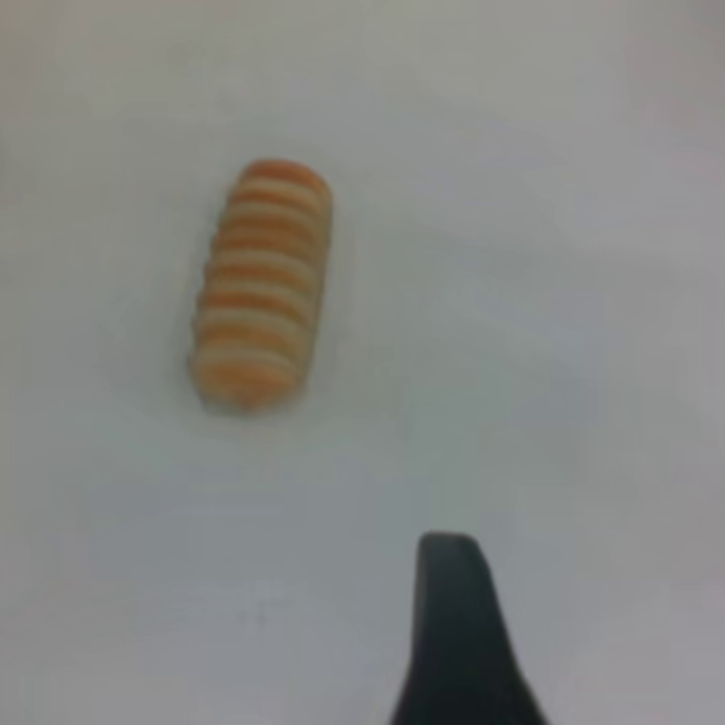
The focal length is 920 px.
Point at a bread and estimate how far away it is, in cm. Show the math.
Pixel: (262, 289)
Endpoints: (202, 276), (322, 294)
Size in the image = √((322 - 202)² + (294 - 276)²) = 121 px
Actual size ≈ 6.5 cm
Distance from the camera = focal length × actual size / size in the image = 920 × 6.5 / 121 = 49.4 cm
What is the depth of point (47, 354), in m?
0.50
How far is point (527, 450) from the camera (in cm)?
48.3
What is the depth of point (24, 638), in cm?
43.3
